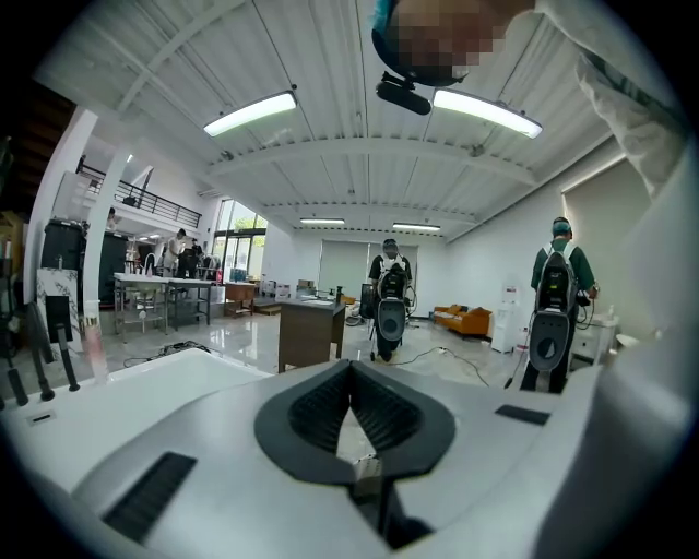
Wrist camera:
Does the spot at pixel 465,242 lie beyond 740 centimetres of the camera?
no
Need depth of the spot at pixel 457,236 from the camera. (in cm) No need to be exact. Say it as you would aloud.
four hundred forty-four centimetres
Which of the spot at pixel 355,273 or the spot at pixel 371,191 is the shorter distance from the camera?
the spot at pixel 371,191
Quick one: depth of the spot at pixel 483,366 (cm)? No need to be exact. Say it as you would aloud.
one hundred eighty centimetres
